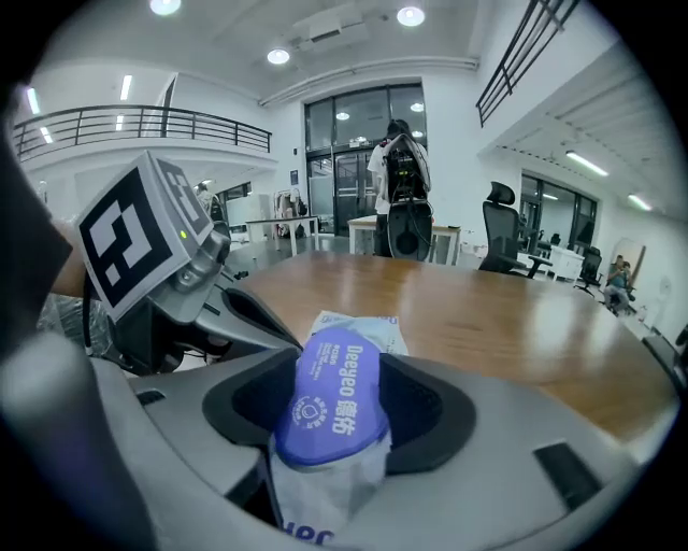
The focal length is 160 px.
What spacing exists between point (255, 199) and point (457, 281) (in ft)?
18.435

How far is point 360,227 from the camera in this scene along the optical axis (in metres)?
1.447

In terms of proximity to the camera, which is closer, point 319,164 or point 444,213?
point 444,213

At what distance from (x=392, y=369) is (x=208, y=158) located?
4867 millimetres

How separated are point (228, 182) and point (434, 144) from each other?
6421 millimetres

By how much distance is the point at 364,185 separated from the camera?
4008 millimetres

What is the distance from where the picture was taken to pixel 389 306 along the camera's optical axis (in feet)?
0.803

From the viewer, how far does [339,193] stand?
14.280 ft

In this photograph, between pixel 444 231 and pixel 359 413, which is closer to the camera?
pixel 359 413

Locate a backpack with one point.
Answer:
(400, 178)

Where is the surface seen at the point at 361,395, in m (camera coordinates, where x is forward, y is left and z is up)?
(0.083, -0.013, -0.073)

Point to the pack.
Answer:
(349, 322)

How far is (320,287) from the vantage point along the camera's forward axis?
308 millimetres

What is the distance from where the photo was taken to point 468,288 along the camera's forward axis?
28.2 centimetres

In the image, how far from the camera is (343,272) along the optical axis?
37.7cm

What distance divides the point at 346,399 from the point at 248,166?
18.069 ft

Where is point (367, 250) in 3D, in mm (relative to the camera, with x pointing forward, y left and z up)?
(1896, -325, 271)

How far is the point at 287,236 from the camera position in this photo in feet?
15.894

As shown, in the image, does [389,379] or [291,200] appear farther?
[291,200]
